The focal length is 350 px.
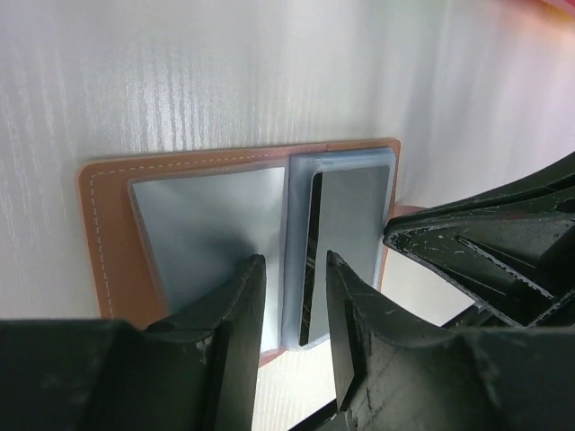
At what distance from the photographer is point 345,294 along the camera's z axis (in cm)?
9.7

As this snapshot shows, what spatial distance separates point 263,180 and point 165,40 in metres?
0.061

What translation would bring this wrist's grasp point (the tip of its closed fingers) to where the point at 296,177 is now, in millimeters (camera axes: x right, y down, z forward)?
(1, -36, 2)

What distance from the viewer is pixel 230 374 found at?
0.073m

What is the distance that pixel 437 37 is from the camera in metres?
0.195

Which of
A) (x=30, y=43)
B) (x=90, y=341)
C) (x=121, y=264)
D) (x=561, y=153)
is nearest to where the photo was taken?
(x=90, y=341)

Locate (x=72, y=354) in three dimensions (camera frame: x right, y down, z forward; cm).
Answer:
(-2.1, 1.3, 3.2)

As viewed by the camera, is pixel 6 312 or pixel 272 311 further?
pixel 272 311

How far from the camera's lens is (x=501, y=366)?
0.031 m

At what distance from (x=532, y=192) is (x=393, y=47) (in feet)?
0.313

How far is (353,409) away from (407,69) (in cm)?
17.0

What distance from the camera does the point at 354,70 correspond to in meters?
0.161

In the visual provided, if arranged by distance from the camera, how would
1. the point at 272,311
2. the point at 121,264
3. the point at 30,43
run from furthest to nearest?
1. the point at 272,311
2. the point at 121,264
3. the point at 30,43

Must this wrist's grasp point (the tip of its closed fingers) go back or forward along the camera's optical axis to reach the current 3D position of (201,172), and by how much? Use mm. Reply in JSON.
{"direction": "back", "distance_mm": 23}

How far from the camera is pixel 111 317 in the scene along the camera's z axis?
119 millimetres

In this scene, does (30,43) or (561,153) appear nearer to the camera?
(30,43)

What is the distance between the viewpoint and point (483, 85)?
24.8 cm

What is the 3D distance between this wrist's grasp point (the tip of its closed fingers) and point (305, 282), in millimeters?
22

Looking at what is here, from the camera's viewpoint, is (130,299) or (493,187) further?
(493,187)

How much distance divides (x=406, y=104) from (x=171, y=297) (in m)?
0.157

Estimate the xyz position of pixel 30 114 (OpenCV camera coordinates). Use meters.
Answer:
(-0.068, -0.026, 0.090)

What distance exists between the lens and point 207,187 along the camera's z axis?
12.9 centimetres

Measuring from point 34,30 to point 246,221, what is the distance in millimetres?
88

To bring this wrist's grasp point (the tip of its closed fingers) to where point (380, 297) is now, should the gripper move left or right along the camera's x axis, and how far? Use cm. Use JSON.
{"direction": "right", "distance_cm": 2.3}

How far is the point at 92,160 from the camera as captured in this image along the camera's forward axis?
10.2 cm

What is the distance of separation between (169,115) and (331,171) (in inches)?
2.82

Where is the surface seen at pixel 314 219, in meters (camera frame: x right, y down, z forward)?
(0.010, 0.002, 0.157)
